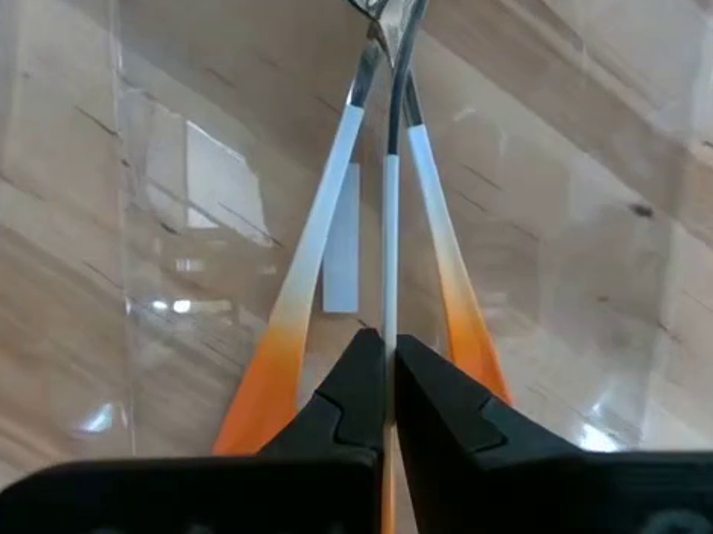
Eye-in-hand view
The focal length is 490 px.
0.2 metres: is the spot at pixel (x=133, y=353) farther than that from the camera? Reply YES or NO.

NO.

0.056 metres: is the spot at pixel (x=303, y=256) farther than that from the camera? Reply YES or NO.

YES.

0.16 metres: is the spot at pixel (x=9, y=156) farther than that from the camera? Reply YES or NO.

NO.

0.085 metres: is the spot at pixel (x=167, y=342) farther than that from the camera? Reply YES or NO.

YES.

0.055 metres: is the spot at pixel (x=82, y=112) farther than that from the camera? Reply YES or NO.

YES.

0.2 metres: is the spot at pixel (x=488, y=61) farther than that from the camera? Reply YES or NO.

NO.

